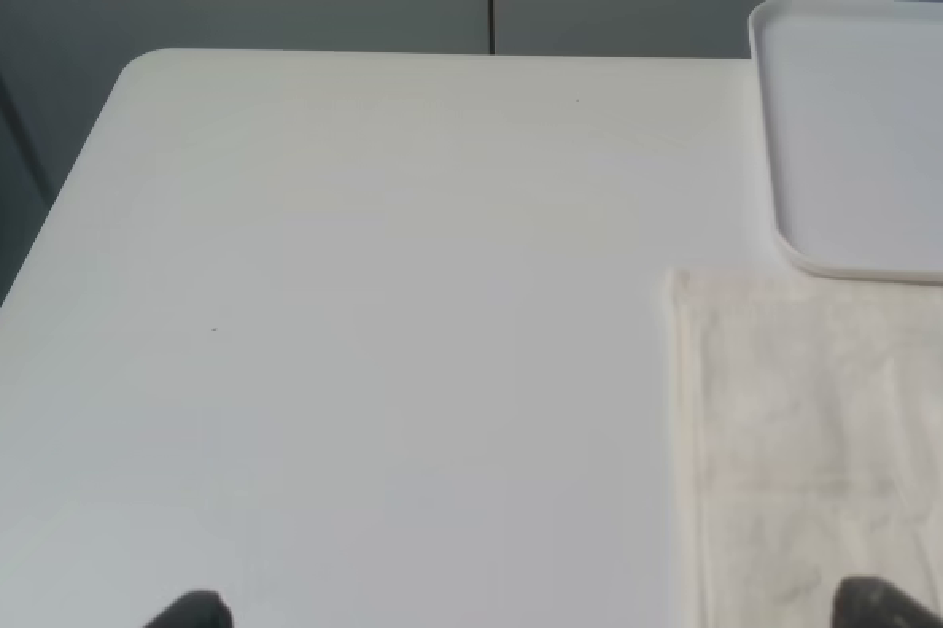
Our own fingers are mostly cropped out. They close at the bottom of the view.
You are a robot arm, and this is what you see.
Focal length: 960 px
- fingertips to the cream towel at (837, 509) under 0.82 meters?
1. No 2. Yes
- 2. Yes
